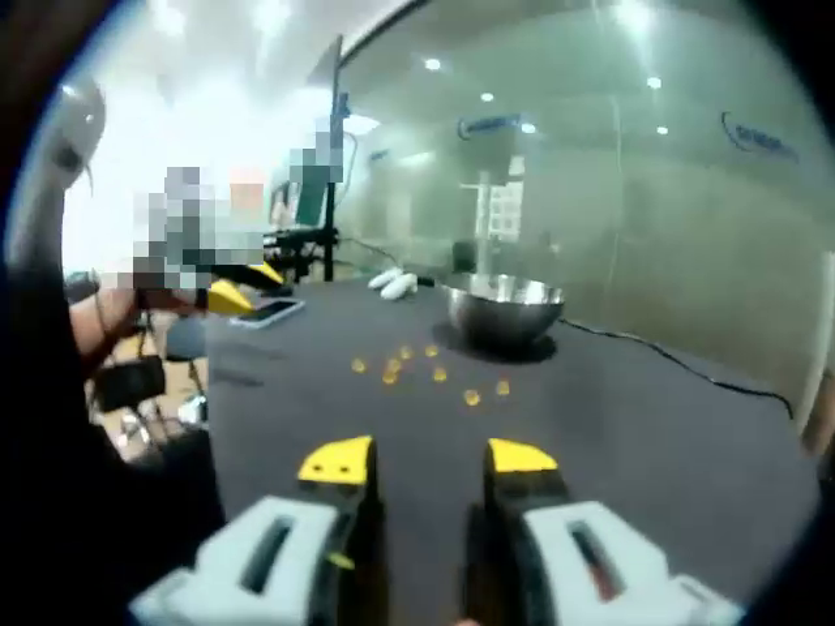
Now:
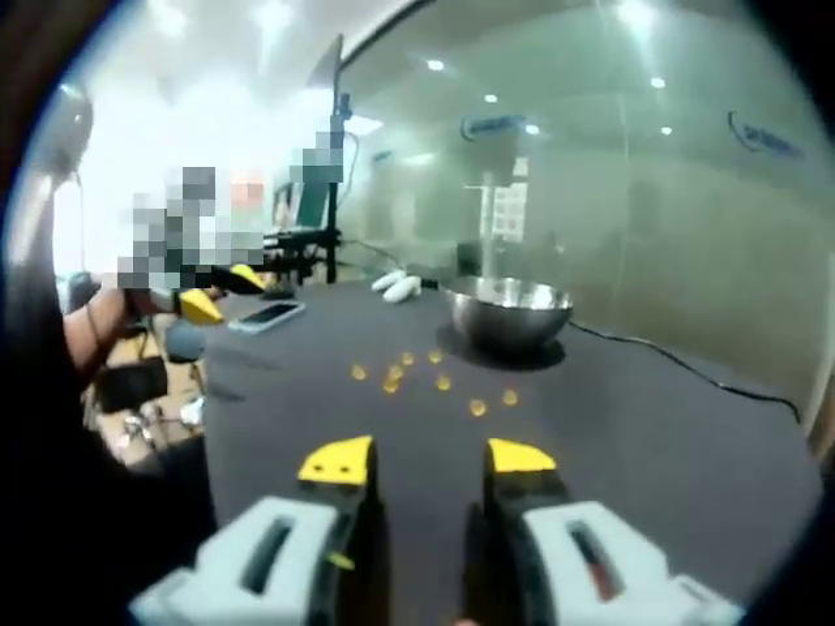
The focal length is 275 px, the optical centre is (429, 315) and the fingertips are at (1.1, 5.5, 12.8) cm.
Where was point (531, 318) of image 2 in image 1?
[524, 313]
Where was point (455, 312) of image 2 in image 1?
[451, 308]
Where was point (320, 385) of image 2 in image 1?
[321, 378]
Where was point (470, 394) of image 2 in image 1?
[465, 386]
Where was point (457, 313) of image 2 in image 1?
[453, 309]
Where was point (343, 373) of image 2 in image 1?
[344, 367]
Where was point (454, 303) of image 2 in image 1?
[450, 299]
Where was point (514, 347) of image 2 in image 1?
[508, 341]
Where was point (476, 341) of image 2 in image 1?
[472, 335]
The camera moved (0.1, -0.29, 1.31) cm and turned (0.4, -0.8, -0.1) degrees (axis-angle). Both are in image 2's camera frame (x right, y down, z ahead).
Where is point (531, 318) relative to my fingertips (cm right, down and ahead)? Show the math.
In image 1: (524, 313)
Lens distortion: small
Without the rotation = (524, 313) rotated by (-0.4, 0.8, 0.1) degrees = (528, 315)
Disparity in x = 528 - 531 = -3 px, too small to triangulate
Estimated depth ≈ 30.1 cm
Right of the camera ≈ 11.7 cm
Down from the camera ≈ 0.4 cm
Offset = (right, down, depth) - fingertips = (11.7, 0.4, 30.1) - (1.1, 5.5, 12.8) = (10.6, -5.1, 17.3) cm
Between the fingers? no
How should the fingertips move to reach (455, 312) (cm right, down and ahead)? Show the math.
In image 1: (451, 308)
Lens distortion: small
Without the rotation = (451, 308) rotated by (-0.4, 0.8, 0.1) degrees = (455, 310)
Disparity in y = 310 - 312 = -2 px, too small to triangulate
Estimated depth ≈ 35.5 cm
Right of the camera = (x - centre x) · depth / focal length = (455 - 429) · 35.5 / 275 = 3.4 cm
Down from the camera = (y - centre y) · depth / focal length = (312 - 315) · 35.5 / 275 = -0.4 cm
Offset = (right, down, depth) - fingertips = (3.4, -0.4, 35.5) - (1.1, 5.5, 12.8) = (2.3, -5.9, 22.7) cm
Between the fingers? no
